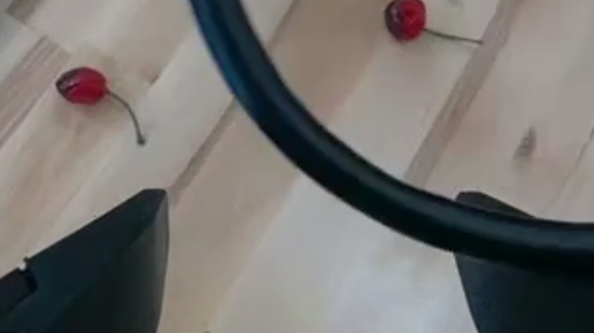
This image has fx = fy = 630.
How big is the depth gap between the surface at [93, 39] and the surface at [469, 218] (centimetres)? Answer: 23.5 cm
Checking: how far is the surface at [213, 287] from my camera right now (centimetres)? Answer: 30.2 cm
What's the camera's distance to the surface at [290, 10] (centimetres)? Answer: 33.1 cm
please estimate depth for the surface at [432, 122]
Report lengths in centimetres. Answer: 33.0 cm
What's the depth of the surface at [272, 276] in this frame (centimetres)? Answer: 30.7 cm
